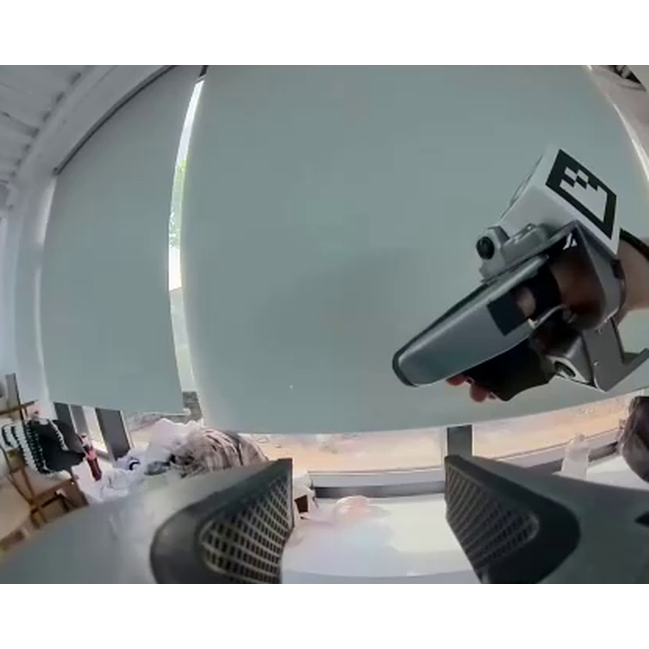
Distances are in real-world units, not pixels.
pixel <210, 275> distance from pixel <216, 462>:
0.55 m
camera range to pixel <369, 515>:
0.57 m
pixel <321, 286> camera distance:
0.62 m
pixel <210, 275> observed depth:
0.72 m
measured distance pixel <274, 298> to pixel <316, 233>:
0.21 m
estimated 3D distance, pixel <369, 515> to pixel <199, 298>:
0.85 m
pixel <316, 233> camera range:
0.63 m
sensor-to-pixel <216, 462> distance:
0.58 m
